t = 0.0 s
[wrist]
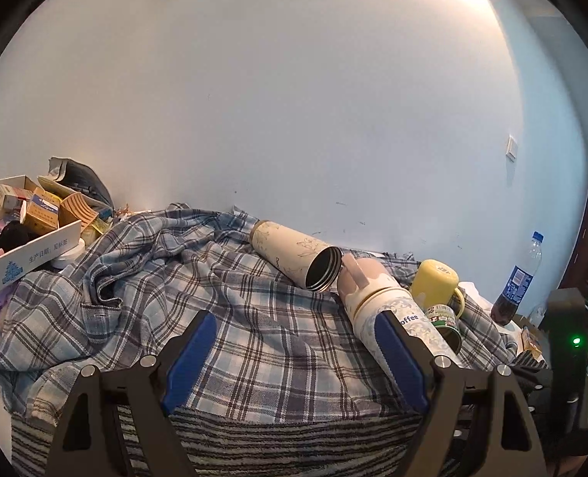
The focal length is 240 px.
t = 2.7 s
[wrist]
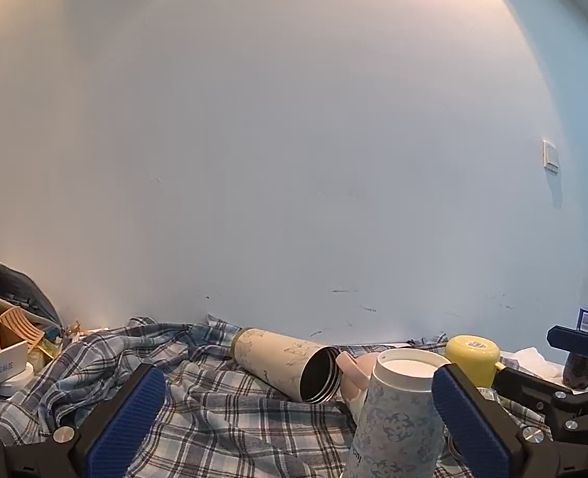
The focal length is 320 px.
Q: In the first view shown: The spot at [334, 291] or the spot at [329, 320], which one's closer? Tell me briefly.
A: The spot at [329, 320], I think.
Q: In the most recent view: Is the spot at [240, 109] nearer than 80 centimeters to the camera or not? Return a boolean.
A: true
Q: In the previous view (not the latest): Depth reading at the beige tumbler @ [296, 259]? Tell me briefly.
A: Around 35.8 centimeters.
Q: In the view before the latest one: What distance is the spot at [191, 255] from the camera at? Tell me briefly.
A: Looks like 36.5 centimeters.
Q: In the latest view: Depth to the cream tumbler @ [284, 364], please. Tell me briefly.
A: I'd estimate 38.1 centimeters.
